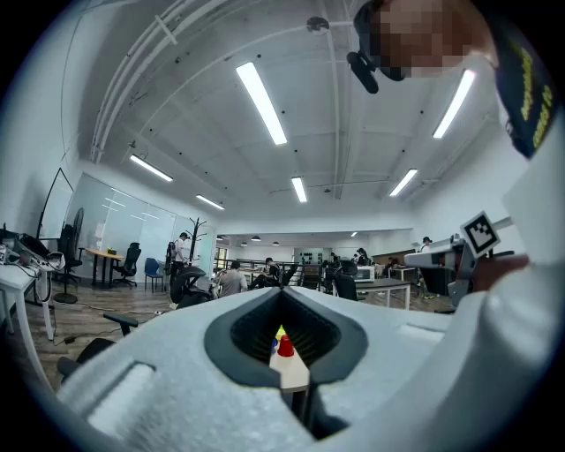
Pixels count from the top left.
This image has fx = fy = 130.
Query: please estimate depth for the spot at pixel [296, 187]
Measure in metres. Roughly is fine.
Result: 3.13
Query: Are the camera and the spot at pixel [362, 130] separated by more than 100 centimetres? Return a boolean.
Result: True
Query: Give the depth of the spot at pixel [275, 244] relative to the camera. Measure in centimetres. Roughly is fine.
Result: 529
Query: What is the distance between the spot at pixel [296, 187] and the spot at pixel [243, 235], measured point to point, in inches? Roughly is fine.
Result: 130
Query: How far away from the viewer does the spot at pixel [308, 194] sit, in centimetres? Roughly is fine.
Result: 472
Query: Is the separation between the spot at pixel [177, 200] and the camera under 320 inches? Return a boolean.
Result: True
